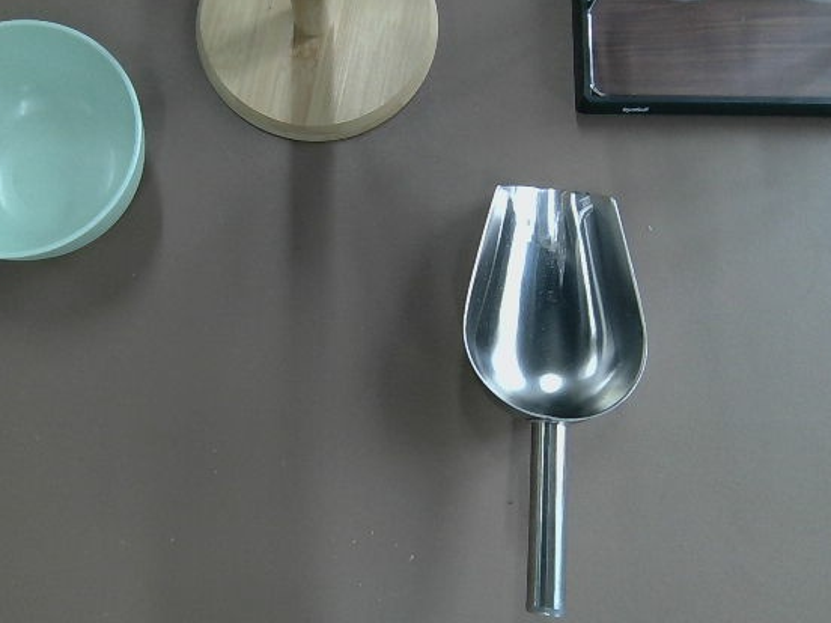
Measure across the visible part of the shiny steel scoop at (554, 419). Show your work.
Actual size ≈ 23.5 cm
Opposite edges: (554, 190), (554, 616)
Size in pixels = 616 − 190 = 426 px
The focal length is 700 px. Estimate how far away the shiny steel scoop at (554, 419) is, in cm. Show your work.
Depth = focal length × actual size ÷ size in pixels = 700 × 23.5 ÷ 426 = 38.6 cm
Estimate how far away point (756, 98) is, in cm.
42.2
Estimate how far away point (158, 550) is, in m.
0.392
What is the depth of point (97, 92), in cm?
39.9
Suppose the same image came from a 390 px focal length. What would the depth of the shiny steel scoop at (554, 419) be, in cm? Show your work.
Depth = focal length × actual size ÷ size in pixels = 390 × 23.5 ÷ 426 = 21.5 cm
